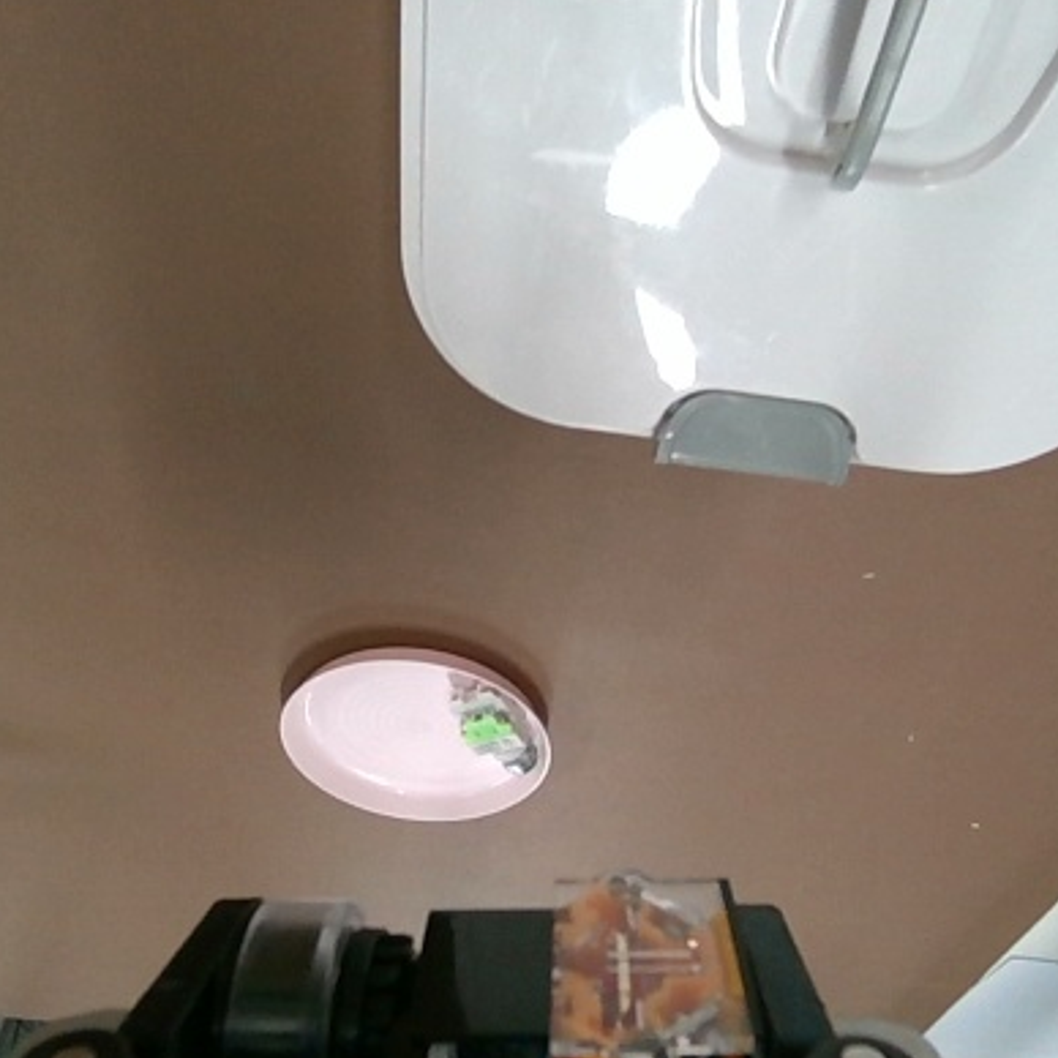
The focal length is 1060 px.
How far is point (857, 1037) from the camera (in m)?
0.116
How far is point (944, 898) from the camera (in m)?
0.874
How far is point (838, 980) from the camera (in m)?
0.996
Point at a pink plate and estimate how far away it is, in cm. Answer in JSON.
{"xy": [410, 734], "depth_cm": 72.3}
